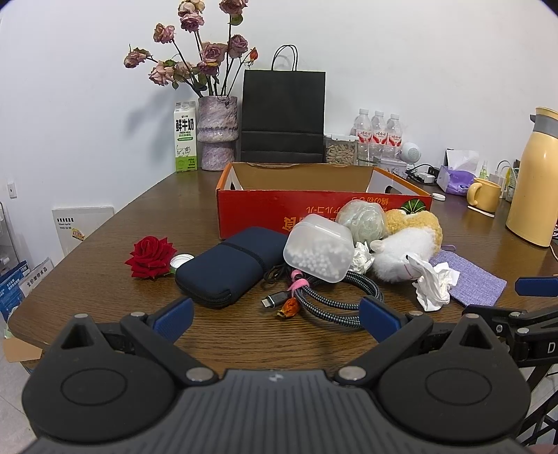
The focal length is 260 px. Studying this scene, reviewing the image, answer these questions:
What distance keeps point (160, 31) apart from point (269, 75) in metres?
0.373

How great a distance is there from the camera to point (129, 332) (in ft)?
0.254

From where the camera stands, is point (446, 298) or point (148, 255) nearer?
point (446, 298)

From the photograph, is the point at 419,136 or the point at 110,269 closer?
the point at 110,269

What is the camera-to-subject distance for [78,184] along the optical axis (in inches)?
36.30

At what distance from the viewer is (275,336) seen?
21.1 cm

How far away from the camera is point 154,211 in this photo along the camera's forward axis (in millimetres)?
478

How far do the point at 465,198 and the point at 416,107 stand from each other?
1.340 ft

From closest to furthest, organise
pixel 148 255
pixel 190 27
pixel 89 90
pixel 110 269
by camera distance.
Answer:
pixel 148 255 < pixel 110 269 < pixel 190 27 < pixel 89 90

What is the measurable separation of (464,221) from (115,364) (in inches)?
25.38

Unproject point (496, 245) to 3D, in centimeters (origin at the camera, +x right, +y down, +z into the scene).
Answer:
(42.9, 2.3, 37.4)

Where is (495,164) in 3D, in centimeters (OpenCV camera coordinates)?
(106.5, -33.7, 90.3)

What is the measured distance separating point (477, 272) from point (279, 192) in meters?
0.301

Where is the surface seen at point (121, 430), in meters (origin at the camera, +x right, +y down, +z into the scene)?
(-0.031, 0.040, 0.034)

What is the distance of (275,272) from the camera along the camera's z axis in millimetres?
289

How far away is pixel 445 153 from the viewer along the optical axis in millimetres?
897

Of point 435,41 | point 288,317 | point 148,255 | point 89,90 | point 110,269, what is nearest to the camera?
point 288,317

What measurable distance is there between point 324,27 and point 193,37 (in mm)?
475

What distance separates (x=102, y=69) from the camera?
0.723m

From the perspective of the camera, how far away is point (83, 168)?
0.893 m

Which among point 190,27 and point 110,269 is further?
point 190,27

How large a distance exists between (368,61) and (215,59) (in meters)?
0.552

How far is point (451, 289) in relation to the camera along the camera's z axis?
25.5cm
